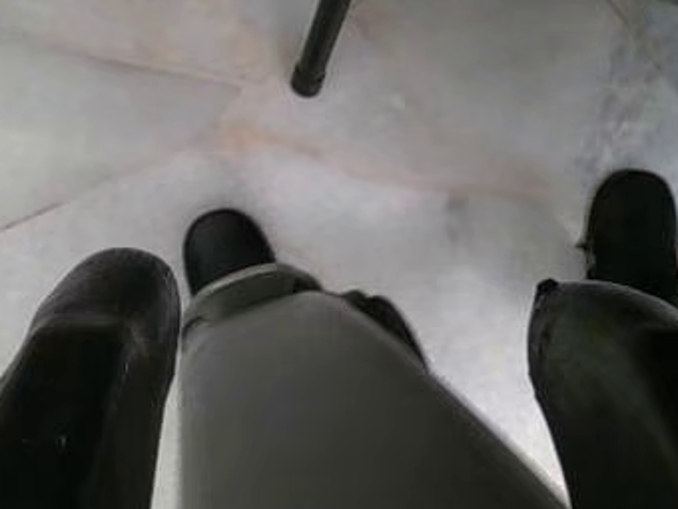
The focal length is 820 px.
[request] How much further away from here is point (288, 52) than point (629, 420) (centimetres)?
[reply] 55.2
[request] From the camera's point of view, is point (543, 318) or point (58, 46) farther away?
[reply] point (58, 46)
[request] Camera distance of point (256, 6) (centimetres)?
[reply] 62.3
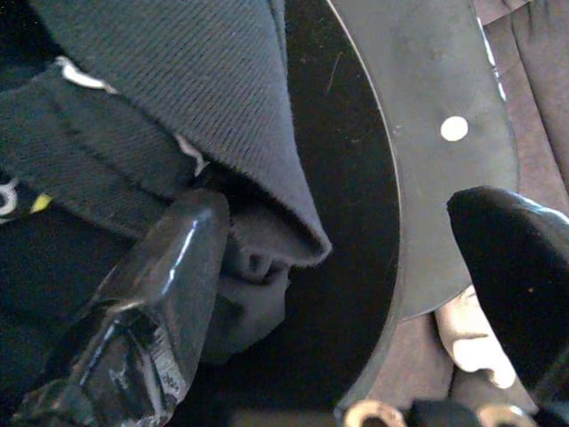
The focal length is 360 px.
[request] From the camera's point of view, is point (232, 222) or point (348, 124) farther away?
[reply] point (348, 124)
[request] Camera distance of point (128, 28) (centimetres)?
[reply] 8.0
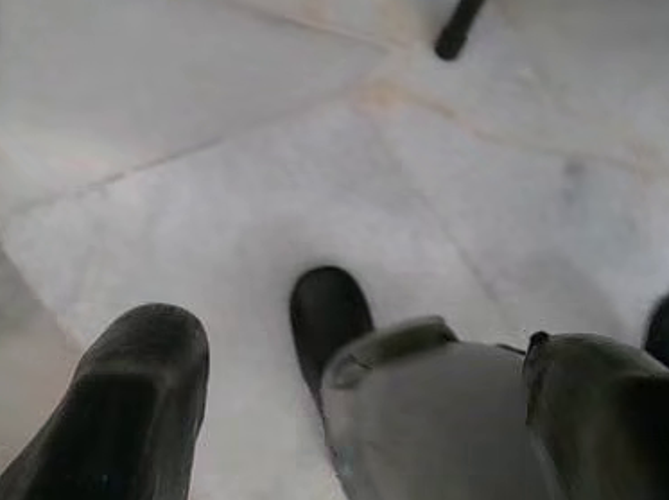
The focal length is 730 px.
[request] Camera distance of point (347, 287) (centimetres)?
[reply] 63.5
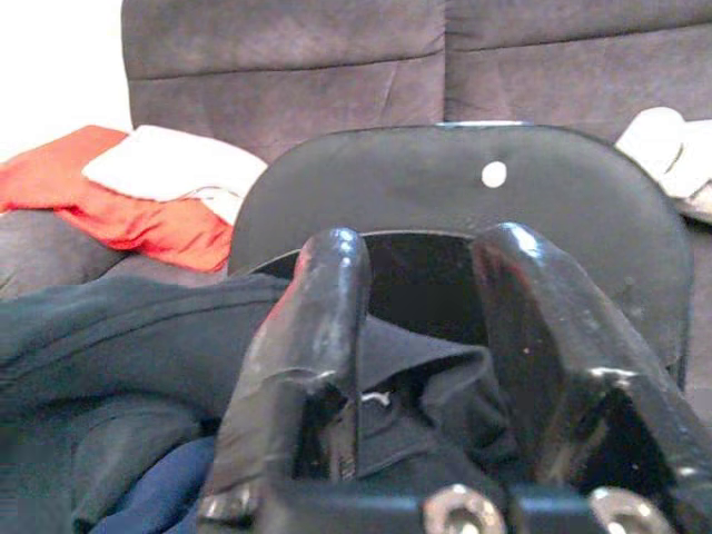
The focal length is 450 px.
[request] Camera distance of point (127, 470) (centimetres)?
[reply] 14.4
